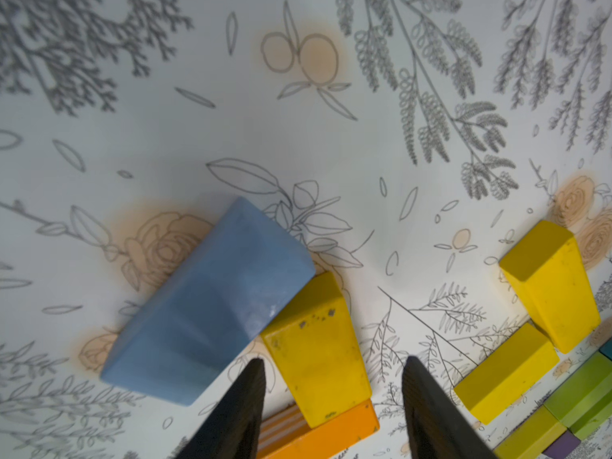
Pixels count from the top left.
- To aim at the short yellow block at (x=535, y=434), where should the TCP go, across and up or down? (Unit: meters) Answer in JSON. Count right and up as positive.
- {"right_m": 0.168, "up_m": -0.160}
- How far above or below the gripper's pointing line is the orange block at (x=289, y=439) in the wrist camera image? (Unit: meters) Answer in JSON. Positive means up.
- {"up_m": -0.046}
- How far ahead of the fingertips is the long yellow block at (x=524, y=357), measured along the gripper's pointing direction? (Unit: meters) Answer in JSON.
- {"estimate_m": 0.042}
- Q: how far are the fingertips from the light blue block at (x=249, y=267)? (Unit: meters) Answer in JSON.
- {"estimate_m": 0.048}
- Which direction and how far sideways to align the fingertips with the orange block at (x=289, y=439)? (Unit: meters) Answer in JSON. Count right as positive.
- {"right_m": -0.017}
